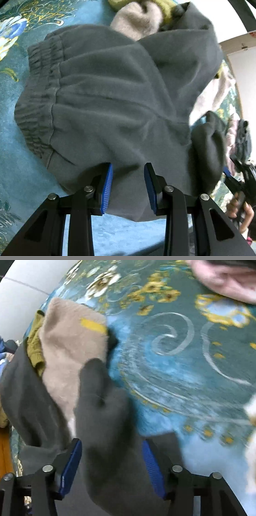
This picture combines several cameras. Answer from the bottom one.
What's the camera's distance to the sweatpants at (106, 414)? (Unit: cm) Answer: 17.6 centimeters or so.
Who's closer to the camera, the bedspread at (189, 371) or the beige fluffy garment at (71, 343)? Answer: the bedspread
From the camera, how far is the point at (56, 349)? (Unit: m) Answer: About 0.239 meters from the camera.
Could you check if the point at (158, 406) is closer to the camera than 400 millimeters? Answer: Yes.
